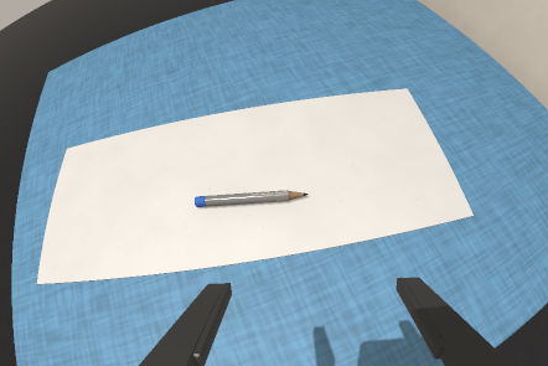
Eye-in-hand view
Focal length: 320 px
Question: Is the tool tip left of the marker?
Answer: No.

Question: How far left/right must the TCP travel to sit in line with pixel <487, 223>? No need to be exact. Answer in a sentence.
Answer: Lining my fingers up with pixel <487, 223> takes a sideways move of 8 in to the right.

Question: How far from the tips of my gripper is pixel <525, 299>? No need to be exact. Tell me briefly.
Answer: Right now, pixel <525, 299> is 11 in from the gripper tips.

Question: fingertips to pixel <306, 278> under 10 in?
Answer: Yes.

